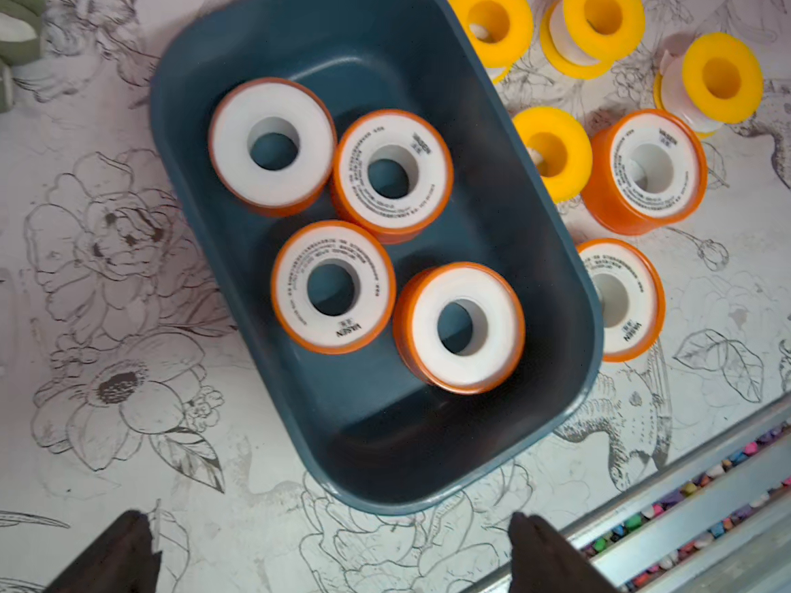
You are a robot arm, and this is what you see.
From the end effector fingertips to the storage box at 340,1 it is 256 mm.
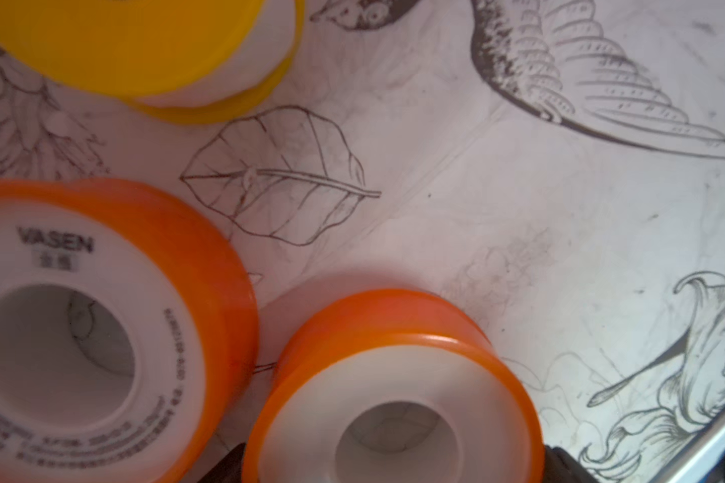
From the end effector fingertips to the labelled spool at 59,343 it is 96 mm.
